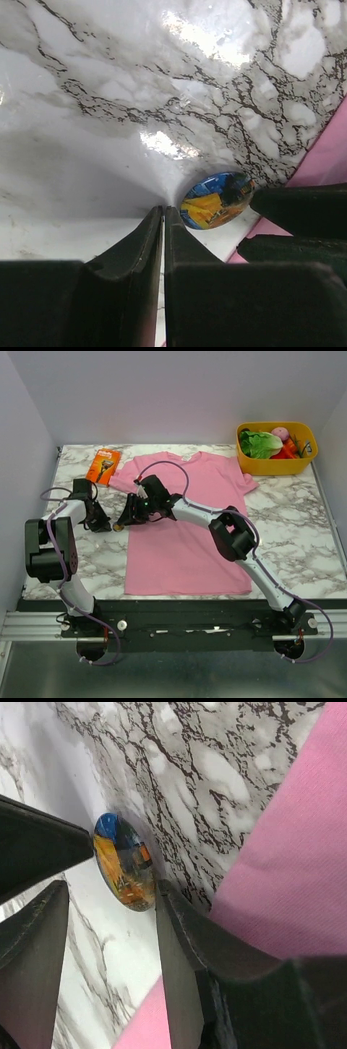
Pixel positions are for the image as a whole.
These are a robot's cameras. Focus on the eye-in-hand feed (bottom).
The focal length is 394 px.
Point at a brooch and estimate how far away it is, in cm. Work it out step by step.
Pixel: (125, 861)
Edge pixels: (107, 813), (142, 911)
Size in the image = √((142 − 107)² + (911 − 813)²) = 104 px
Actual size ≈ 4.3 cm
Distance from the camera = focal length × actual size ÷ size in the image = 394 × 4.3 ÷ 104 = 16.3 cm
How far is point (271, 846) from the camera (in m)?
0.10
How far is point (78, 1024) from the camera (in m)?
0.26
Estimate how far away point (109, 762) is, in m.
0.17
